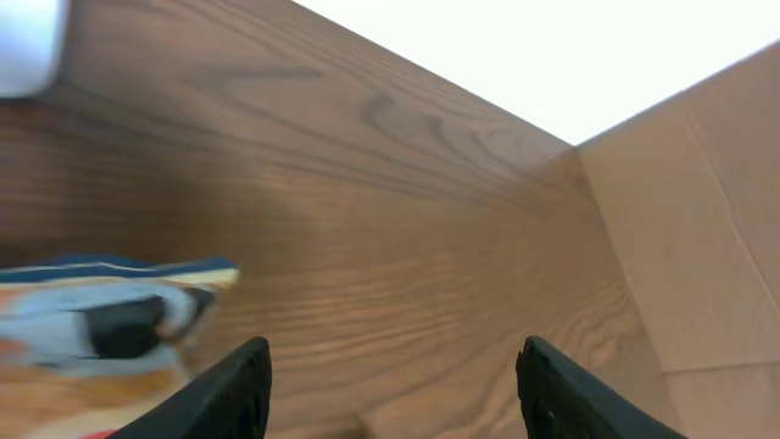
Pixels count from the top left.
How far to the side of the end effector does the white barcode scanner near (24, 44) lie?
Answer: About 13.4 centimeters to the left.
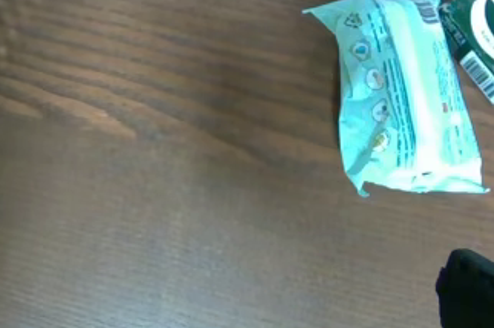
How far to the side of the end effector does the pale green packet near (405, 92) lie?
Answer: About 10.9 centimeters to the right.
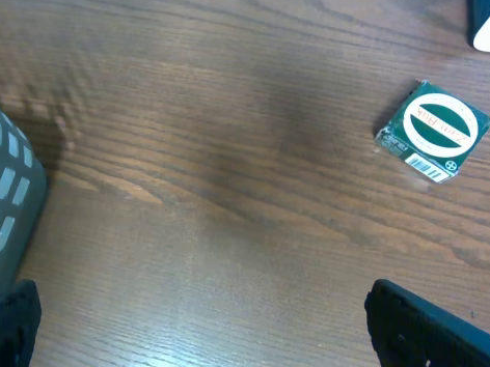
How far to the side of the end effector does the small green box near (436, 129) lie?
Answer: About 19.3 centimeters to the right.
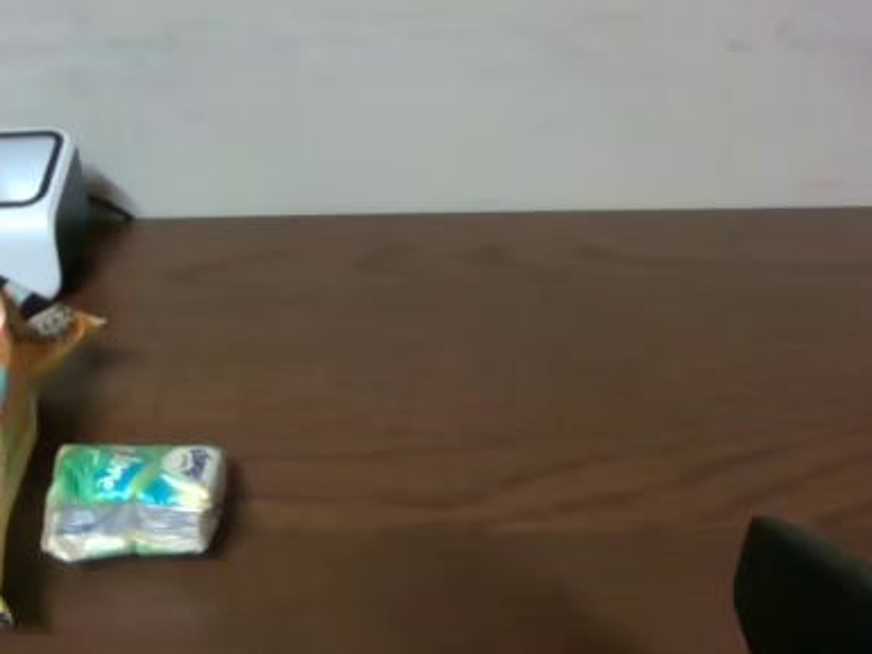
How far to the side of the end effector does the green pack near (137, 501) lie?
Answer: About 8.5 centimeters to the left.
